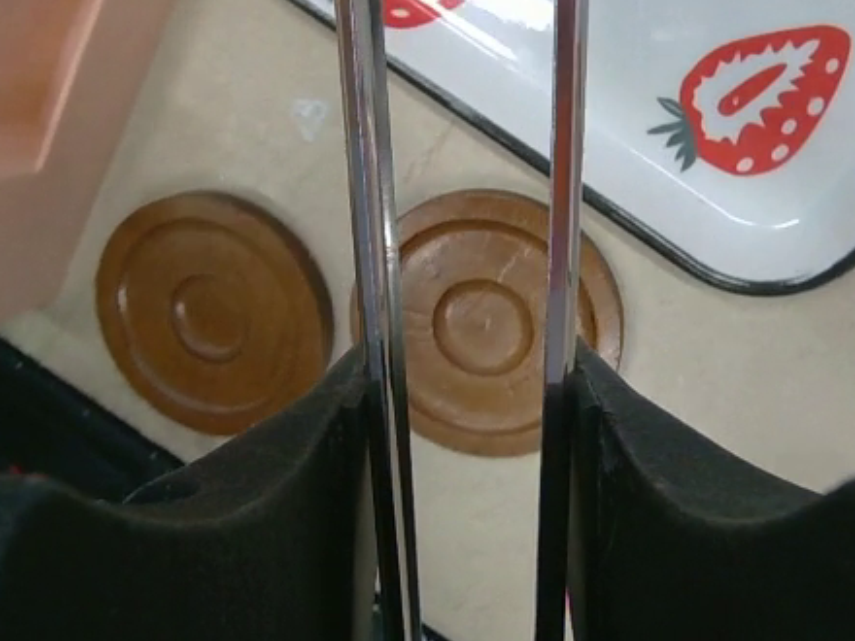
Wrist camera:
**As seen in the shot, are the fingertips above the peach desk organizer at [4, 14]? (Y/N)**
N

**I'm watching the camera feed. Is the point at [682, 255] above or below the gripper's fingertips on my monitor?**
above

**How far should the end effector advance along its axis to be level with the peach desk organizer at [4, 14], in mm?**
156

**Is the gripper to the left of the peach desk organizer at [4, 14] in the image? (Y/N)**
N

